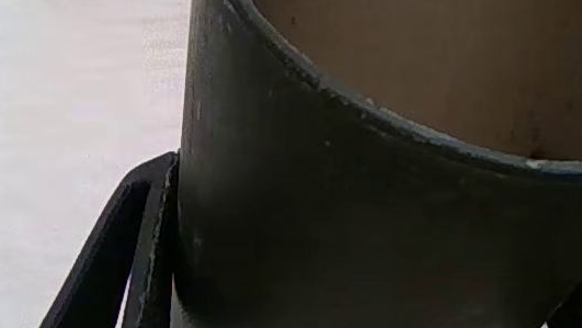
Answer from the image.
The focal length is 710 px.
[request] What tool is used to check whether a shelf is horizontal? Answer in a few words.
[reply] A spirit level
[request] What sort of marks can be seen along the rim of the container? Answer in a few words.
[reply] Pale scuffs and specks
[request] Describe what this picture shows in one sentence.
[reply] A close-up of a dark, round, open container with a brownish inside, with a black gripper finger beside it and a pale surface behind.
[request] Can you tell how far the cup located at (391, 244) is from the camera?
[reply] I'd say 8.3 cm.
[request] Tell me which of the surface at (198, 244) and the surface at (19, 150) sits nearer to the lens.
[reply] The surface at (198, 244) sits closer.
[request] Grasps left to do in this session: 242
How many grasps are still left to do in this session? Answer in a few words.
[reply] 242 grasps
[request] Figure out the depth difference between the surface at (10, 29) and the closer surface at (545, 221)
[reply] Depth difference is 24.2 cm.
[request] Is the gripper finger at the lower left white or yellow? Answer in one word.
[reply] Black
